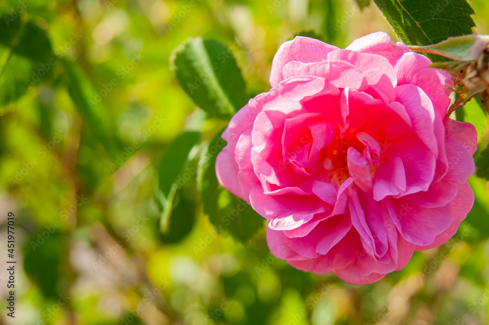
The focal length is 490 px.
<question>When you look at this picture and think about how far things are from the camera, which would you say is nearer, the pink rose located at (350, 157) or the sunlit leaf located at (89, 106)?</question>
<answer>The pink rose, by the look of it.</answer>
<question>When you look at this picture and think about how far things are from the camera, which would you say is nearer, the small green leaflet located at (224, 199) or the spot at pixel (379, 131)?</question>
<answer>The spot at pixel (379, 131), by the look of it.</answer>
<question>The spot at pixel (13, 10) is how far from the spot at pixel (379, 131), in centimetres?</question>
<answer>About 12.3 cm, straight-line.</answer>
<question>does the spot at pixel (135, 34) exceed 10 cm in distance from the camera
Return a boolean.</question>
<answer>True</answer>
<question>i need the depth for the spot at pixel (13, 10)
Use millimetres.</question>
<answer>It's roughly 161 mm from the lens.</answer>
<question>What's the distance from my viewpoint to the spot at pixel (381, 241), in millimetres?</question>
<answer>About 118 mm.</answer>
